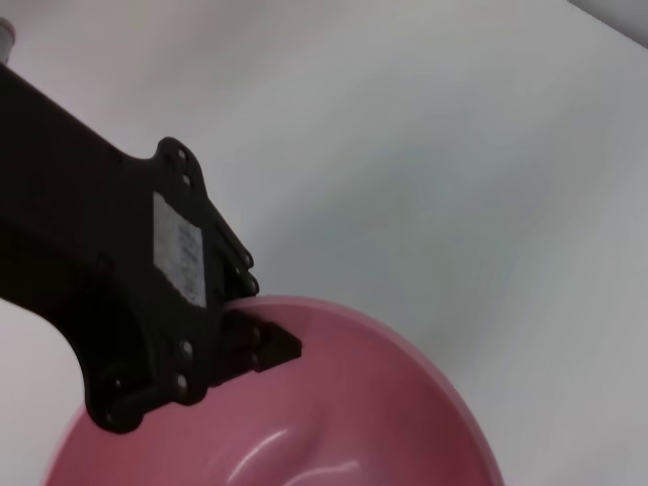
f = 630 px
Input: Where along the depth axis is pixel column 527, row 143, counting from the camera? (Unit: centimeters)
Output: 21.7 centimeters
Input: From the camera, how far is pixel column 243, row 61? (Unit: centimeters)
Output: 25.0 centimeters
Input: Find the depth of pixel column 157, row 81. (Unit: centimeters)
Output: 25.5 centimeters
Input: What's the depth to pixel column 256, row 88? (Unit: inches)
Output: 9.7 inches
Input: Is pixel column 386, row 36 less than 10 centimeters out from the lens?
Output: no
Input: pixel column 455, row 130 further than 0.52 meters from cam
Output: no
